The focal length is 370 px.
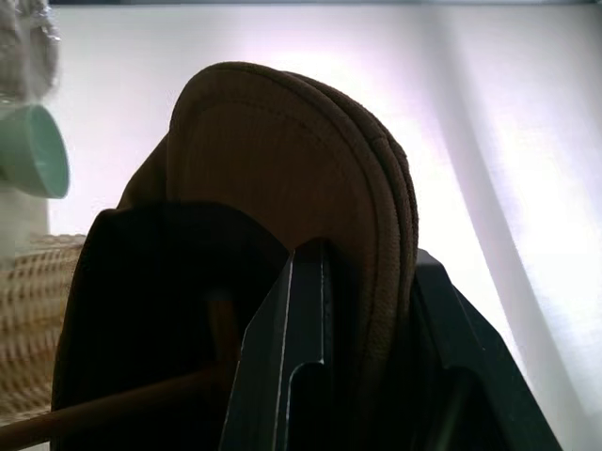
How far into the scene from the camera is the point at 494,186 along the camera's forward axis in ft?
2.822

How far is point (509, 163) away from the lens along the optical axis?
2.882 ft

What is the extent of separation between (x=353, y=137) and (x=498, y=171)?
92.4cm

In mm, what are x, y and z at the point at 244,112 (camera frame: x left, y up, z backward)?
(16, 33, -109)

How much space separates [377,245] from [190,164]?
0.098 metres

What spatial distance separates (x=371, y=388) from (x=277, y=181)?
63 mm

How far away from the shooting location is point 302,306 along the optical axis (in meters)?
0.064

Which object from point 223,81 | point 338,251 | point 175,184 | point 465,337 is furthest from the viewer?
point 175,184

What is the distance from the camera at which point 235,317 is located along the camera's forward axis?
0.439 ft

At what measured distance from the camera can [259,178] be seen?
116mm

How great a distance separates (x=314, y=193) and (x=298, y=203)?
0.034 ft

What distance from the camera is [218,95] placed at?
115 mm

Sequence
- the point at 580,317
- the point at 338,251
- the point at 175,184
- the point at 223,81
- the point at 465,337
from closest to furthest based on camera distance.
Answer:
the point at 465,337 < the point at 338,251 < the point at 223,81 < the point at 175,184 < the point at 580,317

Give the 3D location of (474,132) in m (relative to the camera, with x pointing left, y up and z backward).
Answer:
(-0.423, 0.221, -0.889)

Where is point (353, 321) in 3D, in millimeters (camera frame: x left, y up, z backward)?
(-10, -18, -70)

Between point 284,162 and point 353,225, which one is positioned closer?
point 353,225

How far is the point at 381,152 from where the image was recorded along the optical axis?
0.072 metres

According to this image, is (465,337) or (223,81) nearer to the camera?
(465,337)

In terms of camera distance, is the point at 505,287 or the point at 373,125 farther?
the point at 505,287

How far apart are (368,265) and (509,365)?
0.093ft

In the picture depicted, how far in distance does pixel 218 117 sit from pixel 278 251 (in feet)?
0.155

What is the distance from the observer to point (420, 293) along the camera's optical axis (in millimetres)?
67

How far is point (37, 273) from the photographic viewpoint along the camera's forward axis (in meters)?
0.345
